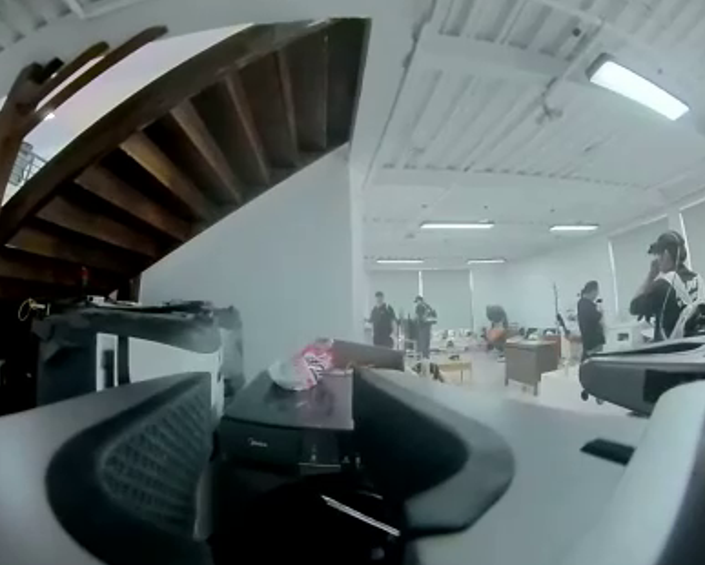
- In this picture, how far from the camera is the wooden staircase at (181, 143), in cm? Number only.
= 117.1
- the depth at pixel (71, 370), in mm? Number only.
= 663
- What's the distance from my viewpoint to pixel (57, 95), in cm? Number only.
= 69.3
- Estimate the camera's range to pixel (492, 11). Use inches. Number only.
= 46.1
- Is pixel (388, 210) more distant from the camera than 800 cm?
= No.
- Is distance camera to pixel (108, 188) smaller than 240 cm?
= Yes.
